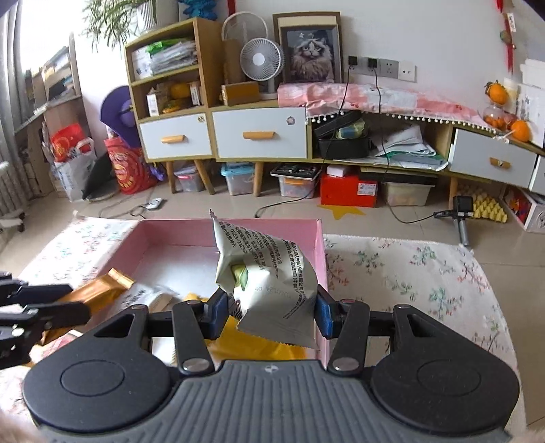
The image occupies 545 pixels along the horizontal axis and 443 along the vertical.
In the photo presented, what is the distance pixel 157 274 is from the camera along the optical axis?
30.5 centimetres

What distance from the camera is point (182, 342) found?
0.218 ft

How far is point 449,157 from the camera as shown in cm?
75.2

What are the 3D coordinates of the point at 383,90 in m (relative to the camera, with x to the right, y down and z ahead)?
(0.418, -0.522, 0.762)

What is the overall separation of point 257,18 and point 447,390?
1231 millimetres

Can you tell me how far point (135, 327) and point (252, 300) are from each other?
0.055m

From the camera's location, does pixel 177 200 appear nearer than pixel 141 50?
No

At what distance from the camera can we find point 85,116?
134.6cm

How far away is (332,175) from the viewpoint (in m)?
0.963

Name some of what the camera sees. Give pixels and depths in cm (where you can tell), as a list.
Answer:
- pink box [320,259]: 26.1 cm
- small printed packet [150,296]: 24.8 cm
- gold packet [102,286]
- white snack bag [269,273]: 11.7 cm

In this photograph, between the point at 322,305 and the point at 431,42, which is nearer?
the point at 322,305

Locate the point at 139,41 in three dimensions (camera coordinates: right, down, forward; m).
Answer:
(-0.562, -0.821, 0.750)

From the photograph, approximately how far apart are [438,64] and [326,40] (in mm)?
524

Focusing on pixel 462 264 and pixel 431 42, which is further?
pixel 431 42

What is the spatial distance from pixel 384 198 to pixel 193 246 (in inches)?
34.98

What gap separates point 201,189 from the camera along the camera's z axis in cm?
120.9

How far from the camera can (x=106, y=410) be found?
0.110 feet

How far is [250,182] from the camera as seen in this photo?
3.655ft
